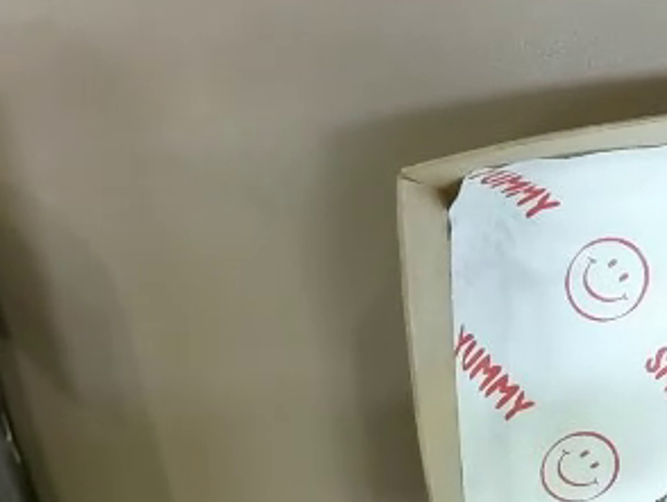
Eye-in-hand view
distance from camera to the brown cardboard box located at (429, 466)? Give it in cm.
About 15.9 centimetres.
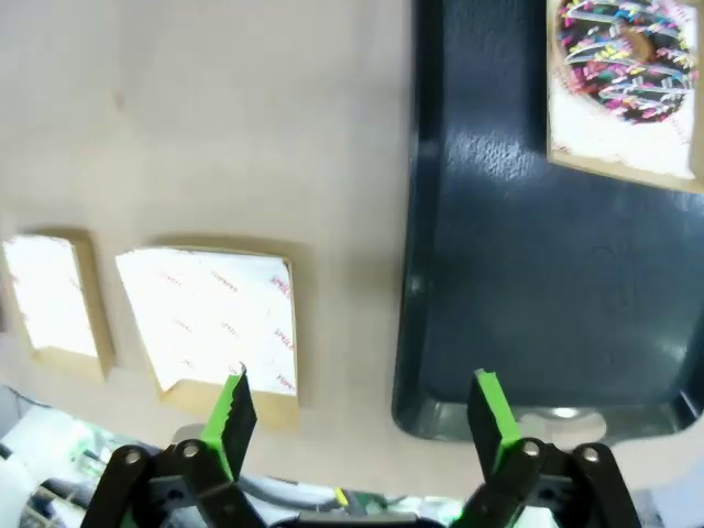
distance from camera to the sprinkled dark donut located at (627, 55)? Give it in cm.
About 15.5 centimetres.
